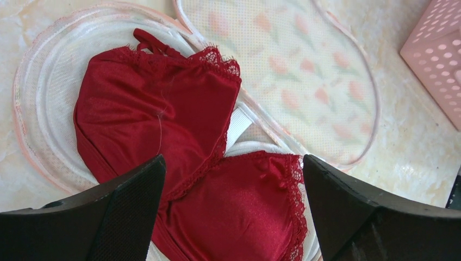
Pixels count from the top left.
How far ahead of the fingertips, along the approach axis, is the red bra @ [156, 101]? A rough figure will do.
Approx. 7 cm
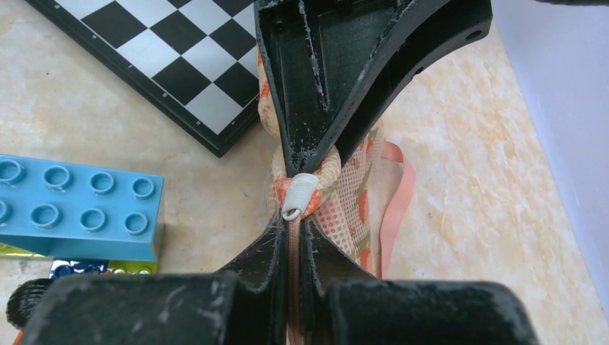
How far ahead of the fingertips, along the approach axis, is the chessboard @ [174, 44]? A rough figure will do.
Approx. 18 cm
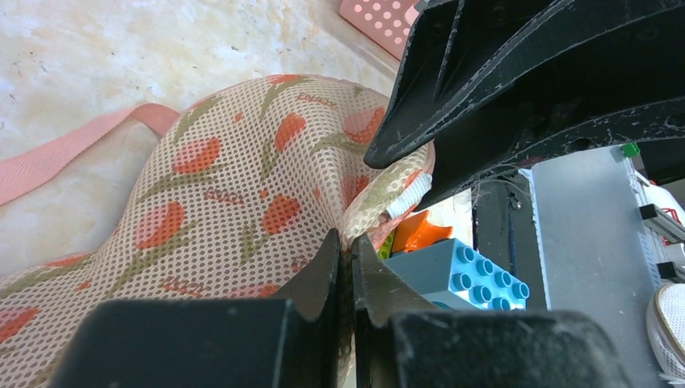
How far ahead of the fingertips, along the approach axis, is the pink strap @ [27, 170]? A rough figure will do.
Approx. 5 cm
